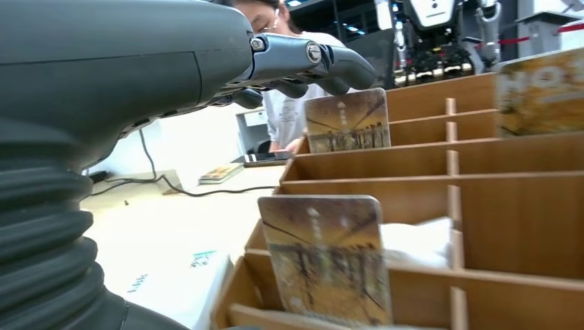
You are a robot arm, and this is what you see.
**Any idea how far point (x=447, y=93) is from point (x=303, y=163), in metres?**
0.109 metres

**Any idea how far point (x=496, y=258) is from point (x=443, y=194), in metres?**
0.043 metres

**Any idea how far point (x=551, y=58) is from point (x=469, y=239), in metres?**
0.088 metres

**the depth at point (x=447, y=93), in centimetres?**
20.2 centimetres

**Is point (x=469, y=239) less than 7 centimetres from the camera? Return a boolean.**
false

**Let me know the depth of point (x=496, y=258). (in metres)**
0.149 metres

